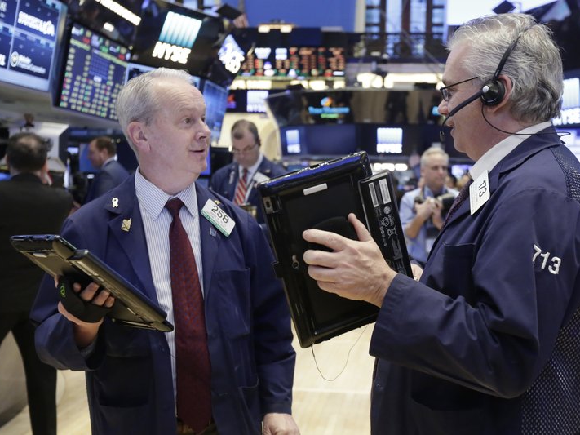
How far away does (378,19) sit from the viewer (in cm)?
2914

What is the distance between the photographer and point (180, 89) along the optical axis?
2083 mm

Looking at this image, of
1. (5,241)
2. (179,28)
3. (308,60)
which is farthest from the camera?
(308,60)

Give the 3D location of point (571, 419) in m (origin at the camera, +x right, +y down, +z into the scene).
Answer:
(0.59, 0.42, 1.42)

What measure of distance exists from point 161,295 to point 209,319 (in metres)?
0.15

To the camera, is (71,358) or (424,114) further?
(424,114)

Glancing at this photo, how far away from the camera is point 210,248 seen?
79.8 inches

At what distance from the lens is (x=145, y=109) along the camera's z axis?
2.08 meters

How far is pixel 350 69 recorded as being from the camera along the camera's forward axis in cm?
2225

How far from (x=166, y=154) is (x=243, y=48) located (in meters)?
7.36

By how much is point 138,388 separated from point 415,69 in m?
20.6

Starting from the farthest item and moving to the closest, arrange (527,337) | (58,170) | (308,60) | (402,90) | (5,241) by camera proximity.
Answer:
(308,60) → (402,90) → (58,170) → (5,241) → (527,337)

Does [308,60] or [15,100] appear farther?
[308,60]

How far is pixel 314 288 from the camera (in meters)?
1.58

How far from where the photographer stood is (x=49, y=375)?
409 cm

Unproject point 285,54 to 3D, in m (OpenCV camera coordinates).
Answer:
(-0.13, -5.28, 22.10)

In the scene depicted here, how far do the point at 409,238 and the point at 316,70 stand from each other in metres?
17.5

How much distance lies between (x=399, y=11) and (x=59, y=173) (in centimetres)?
2634

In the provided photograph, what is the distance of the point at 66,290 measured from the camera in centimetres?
164

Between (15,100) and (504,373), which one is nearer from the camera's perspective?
(504,373)

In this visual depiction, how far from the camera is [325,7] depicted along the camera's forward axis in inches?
957

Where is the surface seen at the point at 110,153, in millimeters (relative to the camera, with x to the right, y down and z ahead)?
(-1639, -581, 6266)

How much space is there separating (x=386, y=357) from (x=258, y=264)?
83 centimetres
